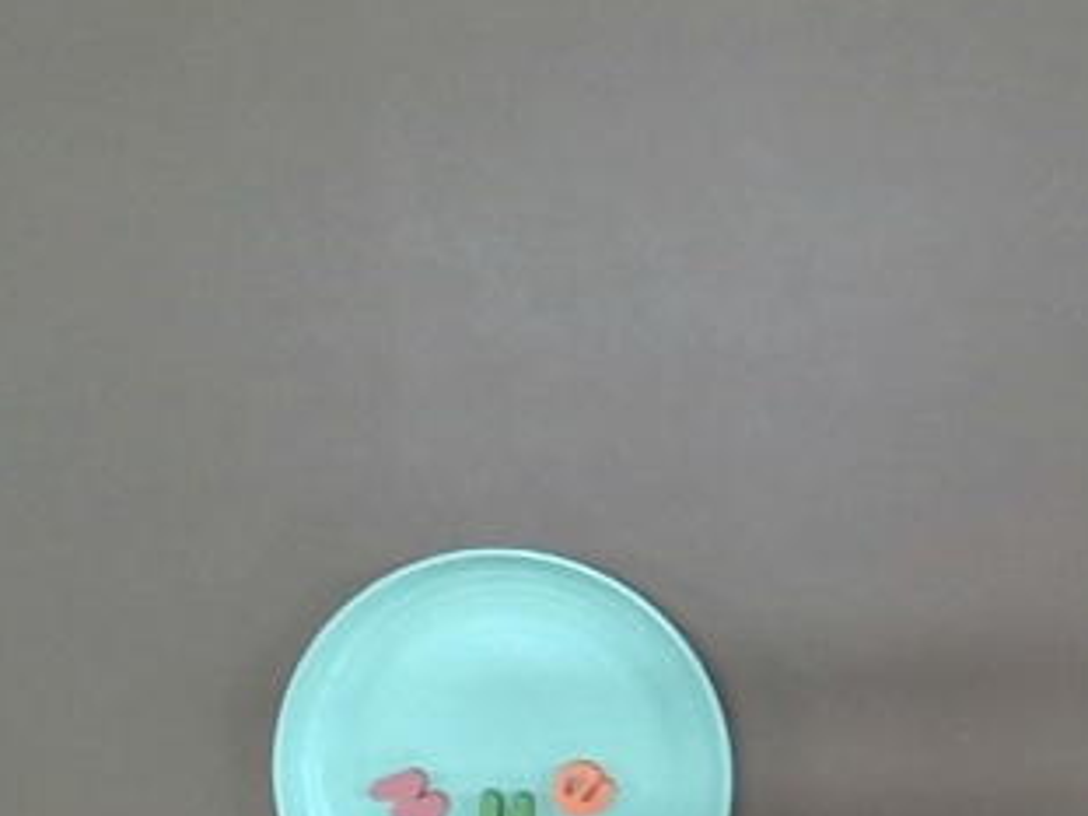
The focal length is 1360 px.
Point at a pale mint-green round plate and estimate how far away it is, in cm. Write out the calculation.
Location: (505, 779)
Edges: (274, 773), (729, 773)
Span in the image = 729 - 274 = 455 px
Actual span: about 19.9 cm
Depth = focal length * actual span / span in the image = 1360 * 19.9 / 455 = 59.5 cm
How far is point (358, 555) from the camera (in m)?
0.603
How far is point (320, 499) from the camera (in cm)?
60.0
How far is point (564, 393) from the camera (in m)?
0.592
